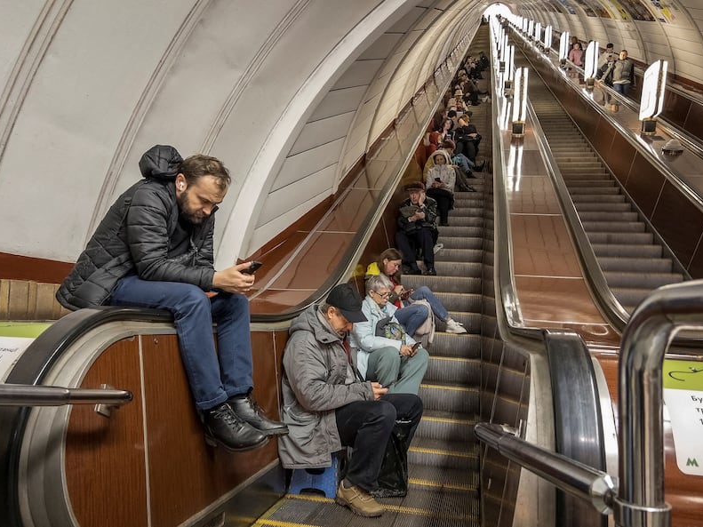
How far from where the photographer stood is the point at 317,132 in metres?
8.74

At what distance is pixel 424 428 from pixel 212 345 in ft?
7.41

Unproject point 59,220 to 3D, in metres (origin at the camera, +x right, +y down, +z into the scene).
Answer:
(-2.38, -0.35, 4.90)

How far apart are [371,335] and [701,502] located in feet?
7.85

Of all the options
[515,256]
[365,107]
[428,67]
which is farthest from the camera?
[428,67]

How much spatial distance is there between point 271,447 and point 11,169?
281cm

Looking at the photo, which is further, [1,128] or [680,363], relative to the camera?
[1,128]

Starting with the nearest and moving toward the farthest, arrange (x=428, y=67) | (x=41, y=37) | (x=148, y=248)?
(x=148, y=248)
(x=41, y=37)
(x=428, y=67)

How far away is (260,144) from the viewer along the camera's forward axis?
749 cm

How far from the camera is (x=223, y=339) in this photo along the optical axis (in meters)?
2.69

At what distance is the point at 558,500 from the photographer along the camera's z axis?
5.80 ft

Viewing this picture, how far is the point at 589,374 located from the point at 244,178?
5.98m

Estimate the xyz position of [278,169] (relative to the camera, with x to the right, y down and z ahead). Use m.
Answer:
(-0.95, -1.22, 7.78)

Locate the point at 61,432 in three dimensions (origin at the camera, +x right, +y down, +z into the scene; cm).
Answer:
(-88, 51, 182)

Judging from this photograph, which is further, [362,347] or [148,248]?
[362,347]

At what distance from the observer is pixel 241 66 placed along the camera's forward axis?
6.34m

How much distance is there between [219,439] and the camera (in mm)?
2549

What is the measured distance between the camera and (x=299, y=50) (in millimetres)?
7086

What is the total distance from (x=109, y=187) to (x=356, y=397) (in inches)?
129

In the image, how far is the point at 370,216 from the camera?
21.6 ft

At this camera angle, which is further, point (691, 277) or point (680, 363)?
point (691, 277)

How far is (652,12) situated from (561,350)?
19.1 meters

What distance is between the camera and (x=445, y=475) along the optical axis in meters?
3.79
